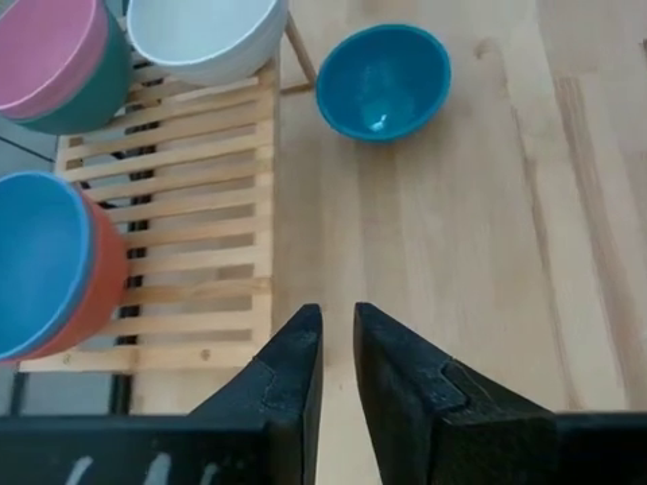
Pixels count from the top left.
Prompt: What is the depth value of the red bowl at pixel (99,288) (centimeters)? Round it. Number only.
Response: 32

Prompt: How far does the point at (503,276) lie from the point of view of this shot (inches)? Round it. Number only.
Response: 18

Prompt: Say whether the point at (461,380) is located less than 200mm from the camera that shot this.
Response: Yes

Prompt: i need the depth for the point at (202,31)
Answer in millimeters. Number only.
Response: 396

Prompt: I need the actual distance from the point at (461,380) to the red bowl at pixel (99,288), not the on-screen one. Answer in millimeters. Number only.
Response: 319

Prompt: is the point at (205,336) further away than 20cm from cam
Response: Yes

